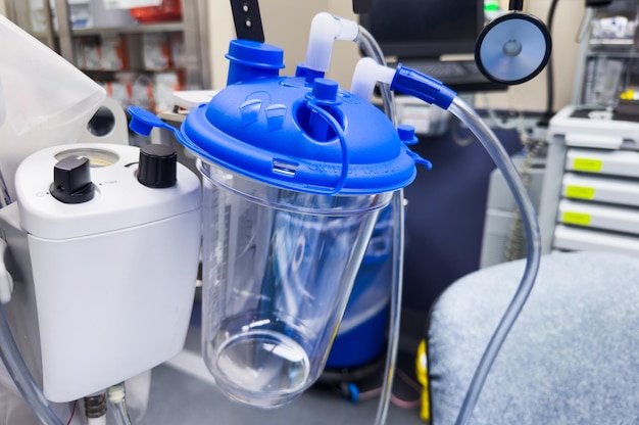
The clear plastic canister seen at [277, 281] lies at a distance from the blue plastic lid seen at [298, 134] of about 16.8 cm.
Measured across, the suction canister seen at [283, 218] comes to 16.4 cm.
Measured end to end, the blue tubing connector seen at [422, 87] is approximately 3.8 cm.
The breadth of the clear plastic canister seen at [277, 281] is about 10.5 cm.
